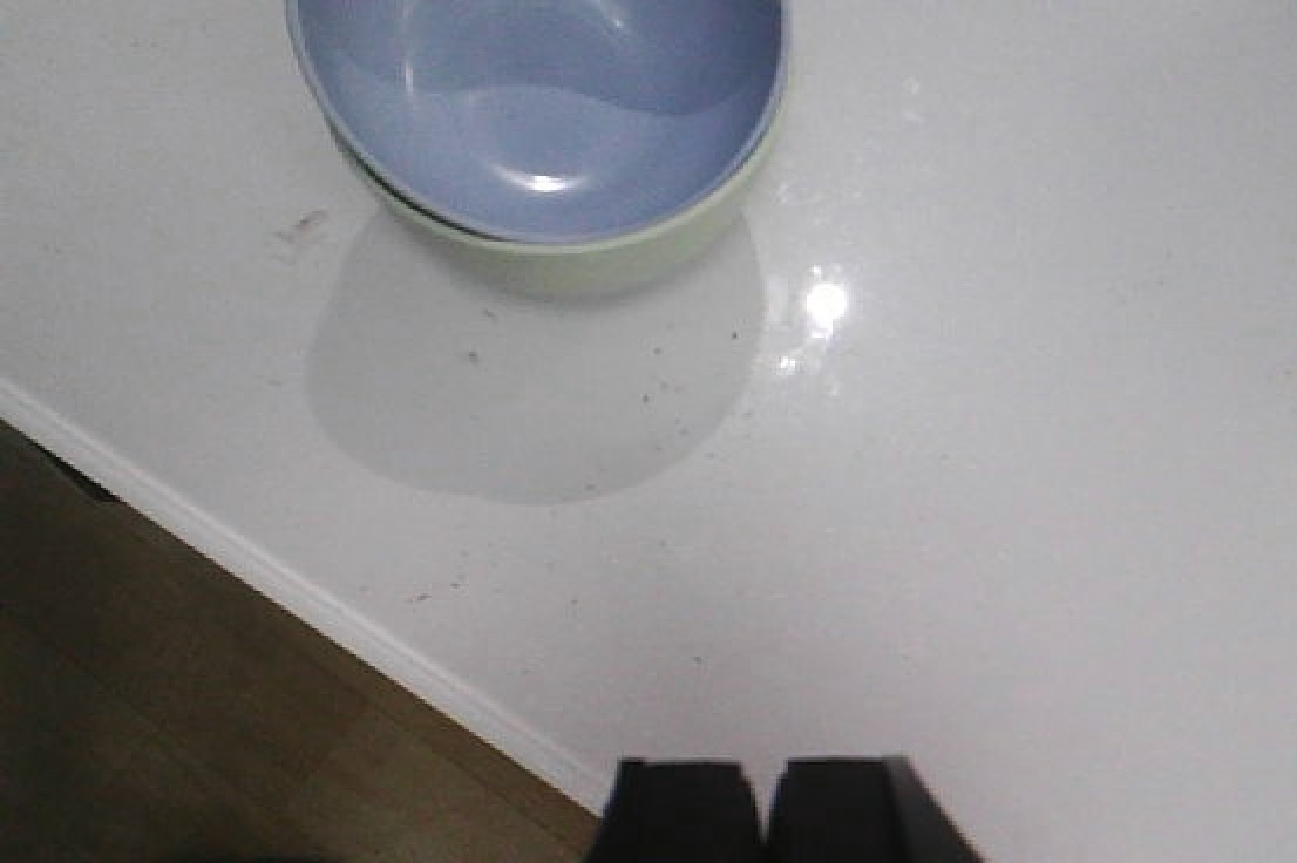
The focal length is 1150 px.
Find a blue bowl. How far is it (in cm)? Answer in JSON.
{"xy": [554, 123], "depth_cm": 37.6}
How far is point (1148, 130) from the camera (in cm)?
40.2
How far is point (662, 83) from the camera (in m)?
0.372
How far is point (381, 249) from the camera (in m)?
0.374
